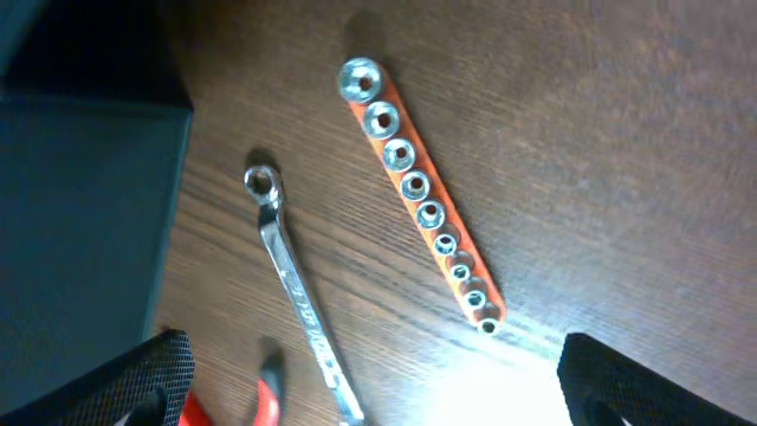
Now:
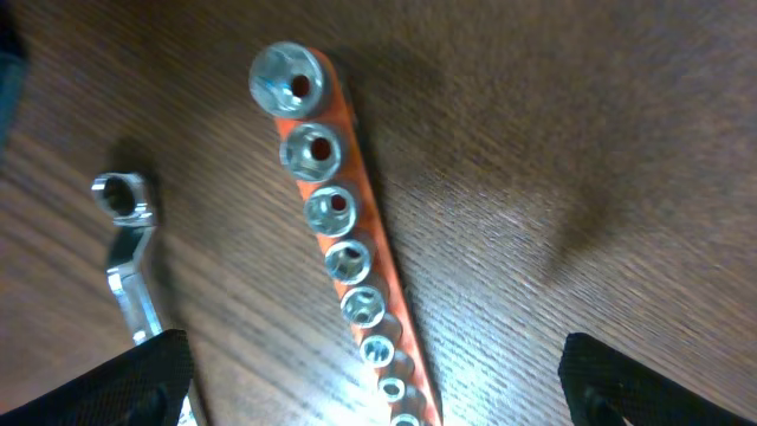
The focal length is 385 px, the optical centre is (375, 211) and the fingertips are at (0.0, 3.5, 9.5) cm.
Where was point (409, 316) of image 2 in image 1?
[464, 227]
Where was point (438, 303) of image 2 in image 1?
[483, 216]
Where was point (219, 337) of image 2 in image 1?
[334, 275]
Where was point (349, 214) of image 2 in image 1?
[410, 155]
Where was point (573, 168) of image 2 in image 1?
[555, 98]
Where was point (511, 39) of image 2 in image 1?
[492, 24]
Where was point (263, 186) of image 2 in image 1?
[348, 159]
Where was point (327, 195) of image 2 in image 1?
[393, 149]
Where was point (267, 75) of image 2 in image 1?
[346, 80]
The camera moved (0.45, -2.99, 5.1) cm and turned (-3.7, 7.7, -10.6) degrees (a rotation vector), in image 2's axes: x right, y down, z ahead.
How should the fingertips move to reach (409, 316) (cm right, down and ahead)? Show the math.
Match in image 1: (464, 227)
Lens distortion: small
With the camera's turn undone = (464, 227) rotated by (3.7, -7.7, 10.6) degrees = (409, 213)
Parallax in y = 213 - 316 = -103 px
Pixels from centre = 213 - 211 = 2 px
Depth = (focal length × move down - pixels from centre × move ahead) / parallax = (385 × (-2.99) - 2 × 5.1) / (-103) = (-1151.15 - 10.2) / (-103) = -1161.35 / (-103) = 11.3 cm
Right of the camera = (x - centre x) × depth / focal length = (409 - 375) × 11.3 / 385 = 1.0 cm
Down from the camera = (y - centre y) × depth / focal length = (316 - 211) × 11.3 / 385 = 3.1 cm
From the fingertips = (right, down, depth) - fingertips = (1.0, 3.1, 11.3) - (0.0, 3.5, 9.5) = (1.0, -0.4, 1.8) cm
Between the fingers? no
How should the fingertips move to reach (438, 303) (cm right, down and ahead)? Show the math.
Match in image 1: (483, 216)
Lens distortion: small
With the camera's turn undone = (483, 216) rotated by (3.7, -7.7, 10.6) degrees = (429, 206)
Parallax in y = 206 - 303 = -97 px
Pixels from centre = 206 - 211 = -5 px
Depth = (focal length × move down - pixels from centre × move ahead) / parallax = (385 × (-2.99) - (-5) × 5.1) / (-97) = (-1151.15 - (-25.5)) / (-97) = -1125.65 / (-97) = 11.6 cm
Right of the camera = (x - centre x) × depth / focal length = (438 - 375) × 11.6 / 385 = 1.9 cm
Down from the camera = (y - centre y) × depth / focal length = (303 - 211) × 11.6 / 385 = 2.8 cm
From the fingertips = (right, down, depth) - fingertips = (1.9, 2.8, 11.6) - (0.0, 3.5, 9.5) = (1.9, -0.7, 2.1) cm
Between the fingers? no
